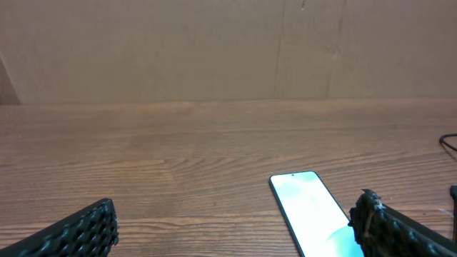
**Question:** In the gripper frame, what is the left/right and up/down move toward the phone? Report lengths in millimetres. Use signs: + is right and down.
**Answer:** [104, 146]

**Question:** What advance is still needed to bring the fingertips level with the phone? Report lengths in millimetres.
**Answer:** 139

